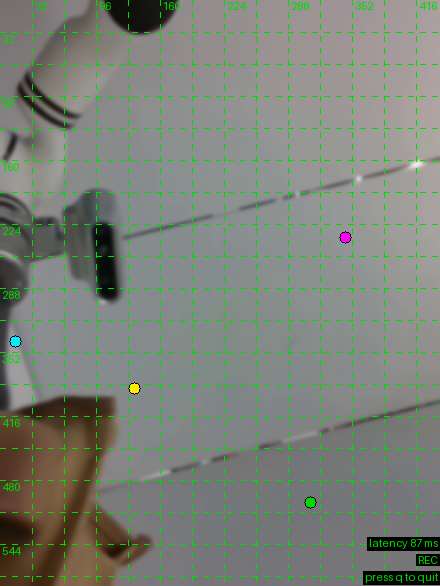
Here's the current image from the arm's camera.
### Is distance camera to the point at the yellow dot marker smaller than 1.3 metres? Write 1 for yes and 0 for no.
1

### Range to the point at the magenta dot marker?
Looking through the camera, the point at the magenta dot marker is about 0.829 metres away.

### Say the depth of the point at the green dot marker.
The point at the green dot marker lies at roughly 0.754 metres from the camera.

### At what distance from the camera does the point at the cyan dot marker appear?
In camera coordinates, the point at the cyan dot marker has a depth of 0.836 metres.

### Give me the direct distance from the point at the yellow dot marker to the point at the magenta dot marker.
The estimated distance from the point at the magenta dot marker to the point at the yellow dot marker is 0.401 metres.

